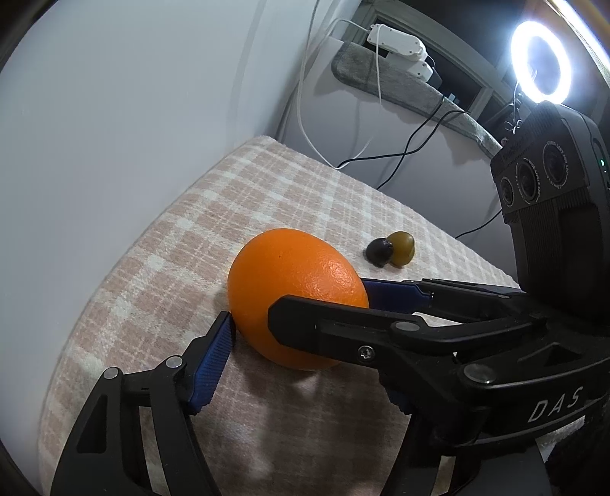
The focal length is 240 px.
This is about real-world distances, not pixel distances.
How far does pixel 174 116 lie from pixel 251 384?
16.9 cm

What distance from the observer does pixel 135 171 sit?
0.352 ft

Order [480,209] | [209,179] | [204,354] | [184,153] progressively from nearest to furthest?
[204,354] < [184,153] < [209,179] < [480,209]

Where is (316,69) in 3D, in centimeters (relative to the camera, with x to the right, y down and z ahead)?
(3.0, -34.4, 34.0)

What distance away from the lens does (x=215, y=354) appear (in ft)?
0.278

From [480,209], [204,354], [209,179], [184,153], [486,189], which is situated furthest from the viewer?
[480,209]

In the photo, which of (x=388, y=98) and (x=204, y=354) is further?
(x=388, y=98)

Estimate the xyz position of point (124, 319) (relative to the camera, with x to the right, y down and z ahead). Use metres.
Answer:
(-0.101, 0.038, 0.102)

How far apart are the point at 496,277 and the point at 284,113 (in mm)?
533

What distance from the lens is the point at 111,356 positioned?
86 mm

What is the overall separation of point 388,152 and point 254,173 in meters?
0.323

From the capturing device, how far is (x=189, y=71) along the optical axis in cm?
10.2

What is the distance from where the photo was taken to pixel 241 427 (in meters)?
0.092

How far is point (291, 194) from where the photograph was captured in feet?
0.777

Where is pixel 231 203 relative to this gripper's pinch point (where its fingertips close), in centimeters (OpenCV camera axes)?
(-5.9, -7.8, 6.4)

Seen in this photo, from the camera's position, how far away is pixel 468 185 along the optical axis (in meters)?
0.418

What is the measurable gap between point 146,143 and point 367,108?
408 mm

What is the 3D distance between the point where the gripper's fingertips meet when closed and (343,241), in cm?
10.7

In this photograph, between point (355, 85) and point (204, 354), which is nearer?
point (204, 354)

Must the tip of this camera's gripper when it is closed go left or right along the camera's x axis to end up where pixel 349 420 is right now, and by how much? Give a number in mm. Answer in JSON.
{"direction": "right", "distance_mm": 30}

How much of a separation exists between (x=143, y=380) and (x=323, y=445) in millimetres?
99

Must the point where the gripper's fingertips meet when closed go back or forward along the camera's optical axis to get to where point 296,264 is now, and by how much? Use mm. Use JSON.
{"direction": "back", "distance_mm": 32}

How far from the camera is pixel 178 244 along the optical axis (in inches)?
5.88

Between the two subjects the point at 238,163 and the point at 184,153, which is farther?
the point at 238,163

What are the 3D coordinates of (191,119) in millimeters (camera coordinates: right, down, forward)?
(-80, -98, 138)

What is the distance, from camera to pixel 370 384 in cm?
13.2

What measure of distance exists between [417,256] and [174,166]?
26.4 cm
